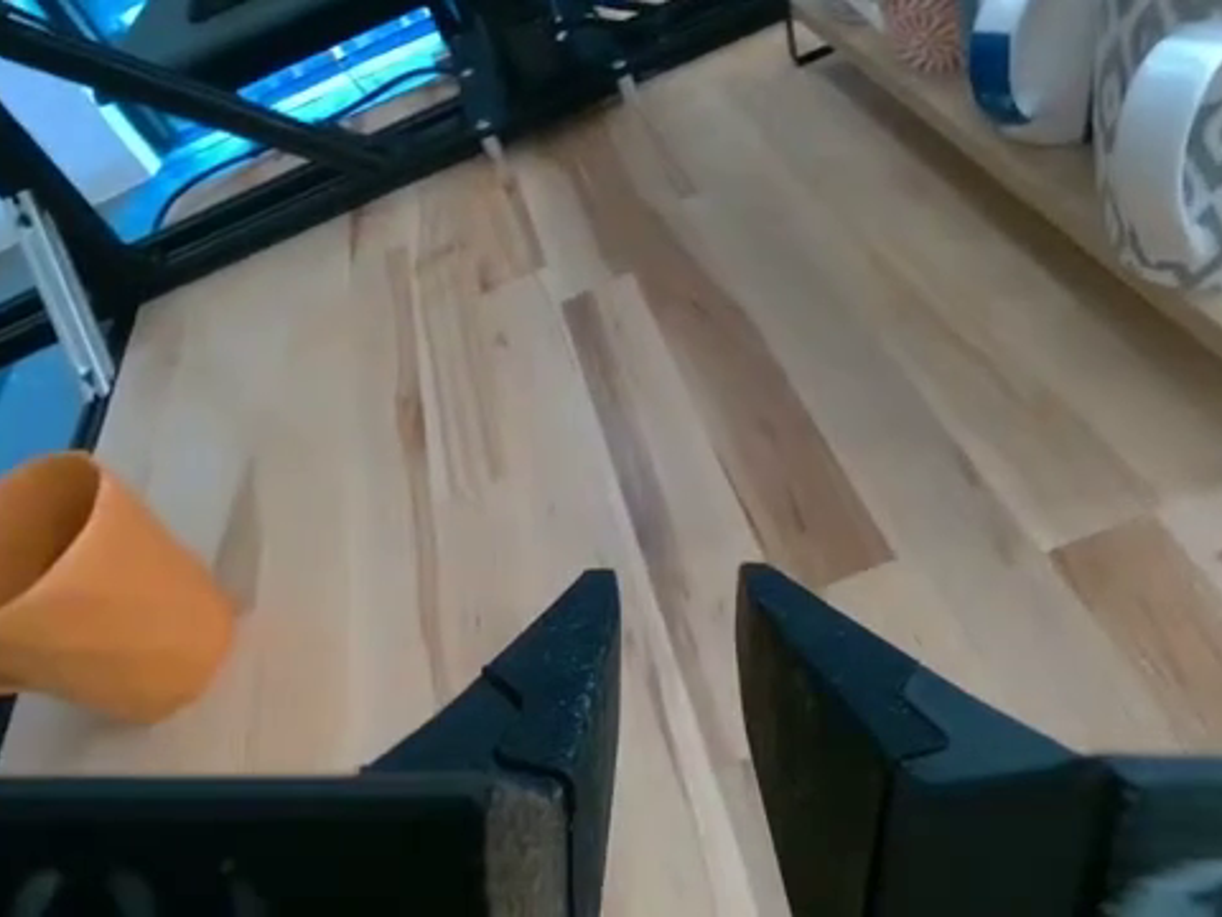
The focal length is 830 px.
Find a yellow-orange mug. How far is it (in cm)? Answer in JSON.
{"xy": [54, 589], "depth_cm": 29.7}
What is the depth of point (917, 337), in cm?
36.4
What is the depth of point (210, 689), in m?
0.366
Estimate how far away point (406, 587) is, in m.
0.368
